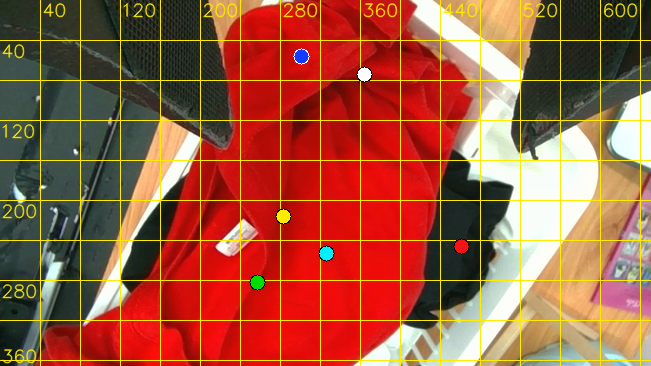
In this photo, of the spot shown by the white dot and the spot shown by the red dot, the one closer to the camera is the spot shown by the white dot.
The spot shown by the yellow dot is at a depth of 13 inches.
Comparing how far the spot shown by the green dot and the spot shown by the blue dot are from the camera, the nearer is the spot shown by the blue dot.
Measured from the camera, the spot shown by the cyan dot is 13 inches away.
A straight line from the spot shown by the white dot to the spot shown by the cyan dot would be 5 inches long.
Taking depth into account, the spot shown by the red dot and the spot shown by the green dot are 7 inches apart.
